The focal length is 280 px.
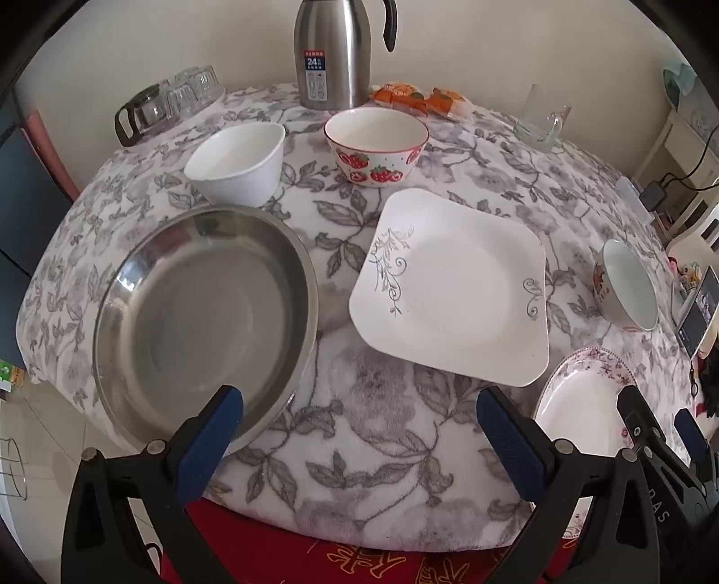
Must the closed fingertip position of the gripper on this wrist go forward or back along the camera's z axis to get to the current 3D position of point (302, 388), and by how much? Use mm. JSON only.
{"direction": "forward", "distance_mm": 70}

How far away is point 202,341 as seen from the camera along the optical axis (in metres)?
0.213

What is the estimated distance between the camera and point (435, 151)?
32.4 cm

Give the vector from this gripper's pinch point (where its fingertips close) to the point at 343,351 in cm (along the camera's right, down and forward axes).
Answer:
(-1.2, -0.2, 8.2)

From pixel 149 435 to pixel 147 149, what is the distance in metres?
0.539

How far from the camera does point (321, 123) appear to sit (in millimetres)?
350

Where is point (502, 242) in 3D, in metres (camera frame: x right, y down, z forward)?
(0.143, -0.066, 0.241)

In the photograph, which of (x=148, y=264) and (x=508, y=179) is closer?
(x=148, y=264)

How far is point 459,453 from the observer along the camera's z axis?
17.9 cm

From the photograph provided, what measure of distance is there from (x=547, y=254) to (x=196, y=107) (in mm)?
663

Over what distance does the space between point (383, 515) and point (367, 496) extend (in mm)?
20

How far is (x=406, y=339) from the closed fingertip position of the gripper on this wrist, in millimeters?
82

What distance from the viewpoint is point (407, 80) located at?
0.428 meters

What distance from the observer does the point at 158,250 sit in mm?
231

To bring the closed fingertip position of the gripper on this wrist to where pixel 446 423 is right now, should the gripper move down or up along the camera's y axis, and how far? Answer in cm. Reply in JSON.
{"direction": "down", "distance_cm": 5.2}

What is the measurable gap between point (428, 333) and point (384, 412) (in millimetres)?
70

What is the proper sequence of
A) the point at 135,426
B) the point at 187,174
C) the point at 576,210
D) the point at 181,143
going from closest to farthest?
the point at 135,426 → the point at 187,174 → the point at 576,210 → the point at 181,143

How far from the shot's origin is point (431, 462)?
6.97 inches

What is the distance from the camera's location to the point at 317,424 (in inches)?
7.44

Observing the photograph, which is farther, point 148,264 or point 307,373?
point 148,264

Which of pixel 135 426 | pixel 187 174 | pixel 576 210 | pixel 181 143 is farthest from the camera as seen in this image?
pixel 181 143

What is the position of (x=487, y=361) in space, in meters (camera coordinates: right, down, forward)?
(0.101, 0.041, 0.197)

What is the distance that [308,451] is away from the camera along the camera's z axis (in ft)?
0.591

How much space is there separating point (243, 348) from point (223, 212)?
13.3 centimetres

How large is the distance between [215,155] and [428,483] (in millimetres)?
398

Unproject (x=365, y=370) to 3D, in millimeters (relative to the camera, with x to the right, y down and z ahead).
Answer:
(5, 47, 207)
